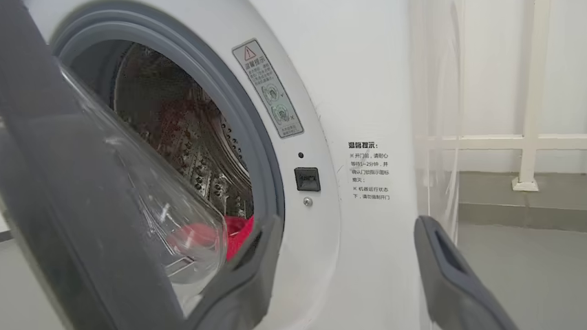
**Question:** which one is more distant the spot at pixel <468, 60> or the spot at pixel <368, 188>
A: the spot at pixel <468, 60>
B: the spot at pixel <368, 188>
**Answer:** A

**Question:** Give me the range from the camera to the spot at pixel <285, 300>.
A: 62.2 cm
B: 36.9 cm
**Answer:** B

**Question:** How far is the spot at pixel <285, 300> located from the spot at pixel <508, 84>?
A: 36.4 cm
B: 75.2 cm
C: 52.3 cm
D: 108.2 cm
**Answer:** D

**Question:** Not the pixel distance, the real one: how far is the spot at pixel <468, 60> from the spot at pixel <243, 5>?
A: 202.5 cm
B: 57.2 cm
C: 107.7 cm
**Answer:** C

